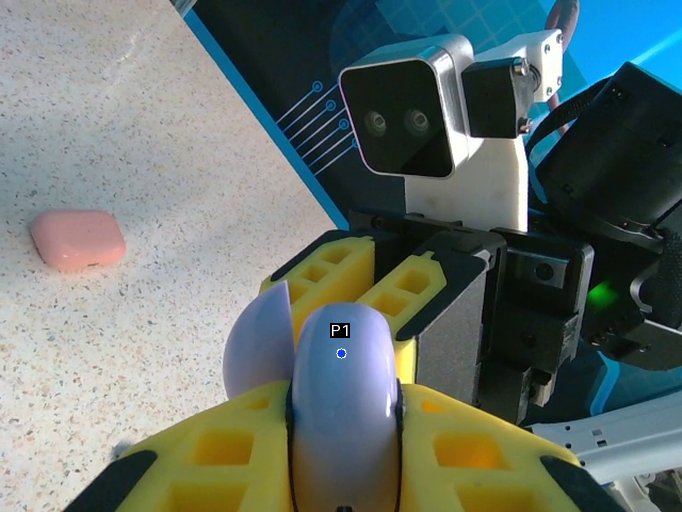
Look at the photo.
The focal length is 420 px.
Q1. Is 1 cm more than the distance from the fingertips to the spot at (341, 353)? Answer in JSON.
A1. {"result": false}

